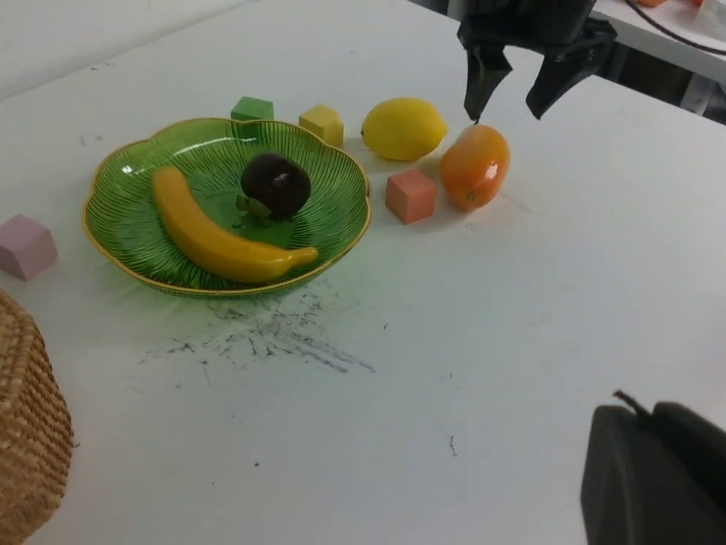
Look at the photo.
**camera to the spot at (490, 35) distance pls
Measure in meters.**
approx. 0.554 m

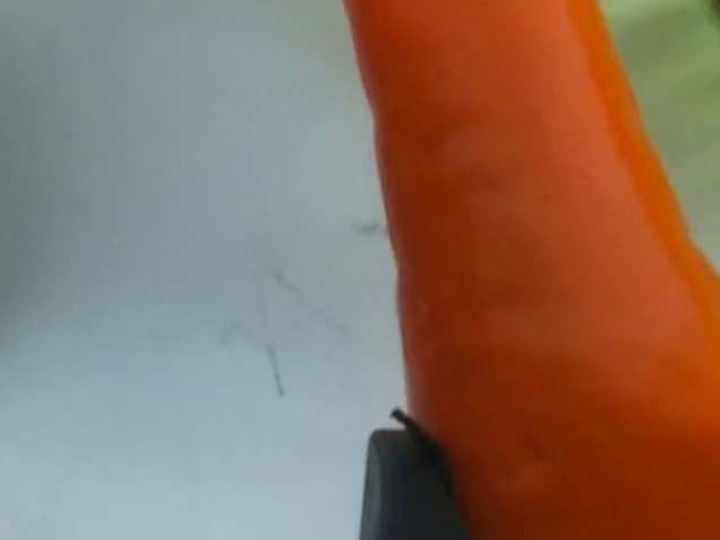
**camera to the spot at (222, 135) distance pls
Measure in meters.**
approx. 0.160 m

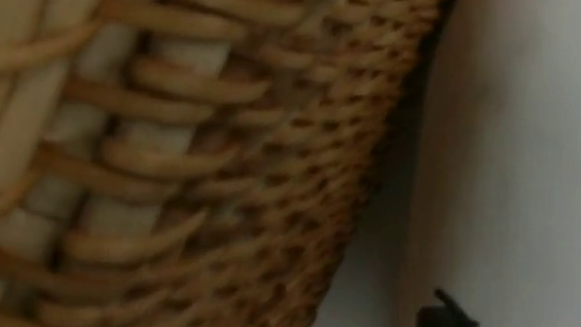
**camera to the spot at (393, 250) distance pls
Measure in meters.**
approx. 0.183 m

